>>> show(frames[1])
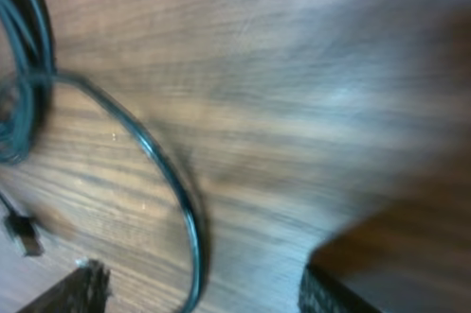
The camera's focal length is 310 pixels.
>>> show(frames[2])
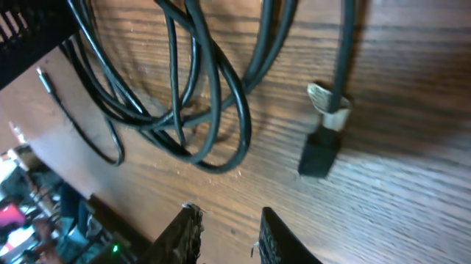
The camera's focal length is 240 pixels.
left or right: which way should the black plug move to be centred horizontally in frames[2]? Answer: Left.
